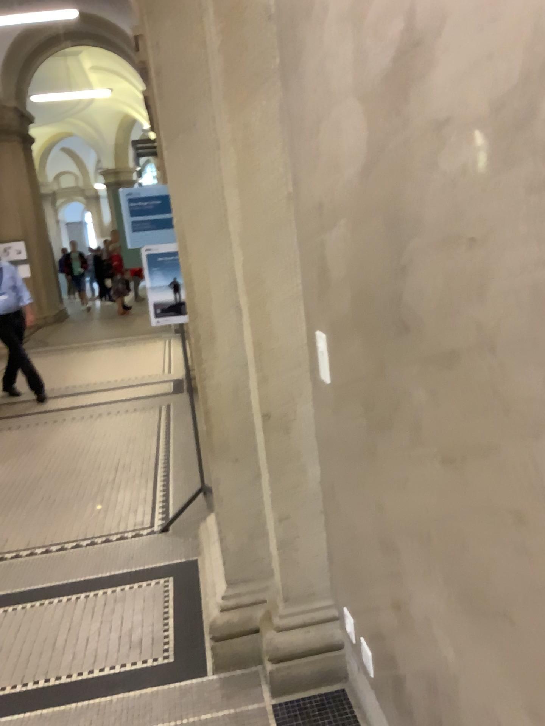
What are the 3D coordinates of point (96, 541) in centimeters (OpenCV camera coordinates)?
(-95, 97, 327)

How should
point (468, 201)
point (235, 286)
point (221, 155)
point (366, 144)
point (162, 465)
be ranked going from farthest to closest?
point (162, 465) > point (235, 286) > point (221, 155) > point (366, 144) > point (468, 201)

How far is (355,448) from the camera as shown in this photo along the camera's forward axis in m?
1.55

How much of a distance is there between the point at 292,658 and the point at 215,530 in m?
0.50

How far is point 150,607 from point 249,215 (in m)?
1.76

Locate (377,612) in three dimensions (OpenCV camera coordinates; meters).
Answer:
(0.27, 0.65, 1.56)

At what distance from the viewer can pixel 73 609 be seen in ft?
8.76

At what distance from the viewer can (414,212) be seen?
97cm

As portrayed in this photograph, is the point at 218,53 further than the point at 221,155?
No

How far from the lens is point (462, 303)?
853mm

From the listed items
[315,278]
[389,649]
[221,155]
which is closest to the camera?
[389,649]

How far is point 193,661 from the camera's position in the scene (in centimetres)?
227

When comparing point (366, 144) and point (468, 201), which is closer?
point (468, 201)

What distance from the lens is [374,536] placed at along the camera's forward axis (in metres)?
1.49

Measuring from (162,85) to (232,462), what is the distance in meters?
1.25

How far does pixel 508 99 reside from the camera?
67 cm

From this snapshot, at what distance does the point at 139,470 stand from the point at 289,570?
232 cm

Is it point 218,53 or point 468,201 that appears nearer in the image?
point 468,201

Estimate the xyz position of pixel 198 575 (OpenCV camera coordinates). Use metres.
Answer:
(-0.33, 0.95, 2.68)

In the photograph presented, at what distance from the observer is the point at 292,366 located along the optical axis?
1.94 metres

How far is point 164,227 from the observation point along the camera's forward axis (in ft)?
10.3

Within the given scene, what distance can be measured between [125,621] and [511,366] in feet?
7.54

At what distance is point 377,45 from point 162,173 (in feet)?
3.39
